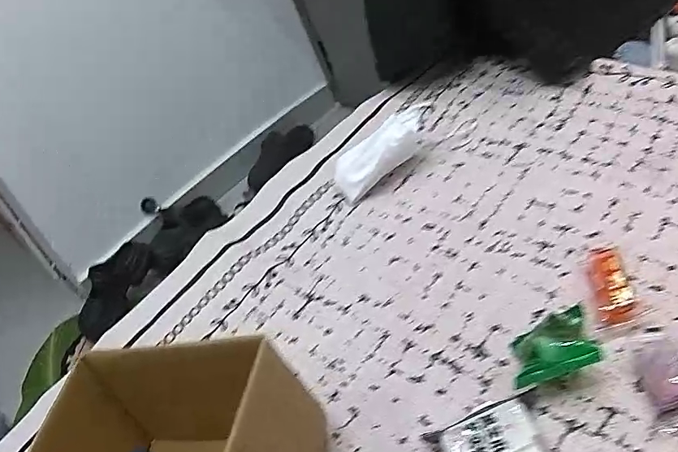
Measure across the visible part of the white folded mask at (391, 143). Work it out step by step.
Real span ≈ 10.0 cm
Edges: (336, 187), (423, 119)
Span in pixels = √((423 − 336)² + (187 − 119)²) = 110 px
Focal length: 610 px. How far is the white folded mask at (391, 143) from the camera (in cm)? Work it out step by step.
Distance = focal length × real span ÷ span in pixels = 610 × 10.0 ÷ 110 = 55.5 cm
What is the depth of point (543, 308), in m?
0.376
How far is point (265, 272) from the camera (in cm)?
52.5
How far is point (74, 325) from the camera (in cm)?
145.9
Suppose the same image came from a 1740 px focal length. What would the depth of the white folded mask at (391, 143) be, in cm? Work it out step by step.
Distance = focal length × real span ÷ span in pixels = 1740 × 10.0 ÷ 110 = 158.2 cm
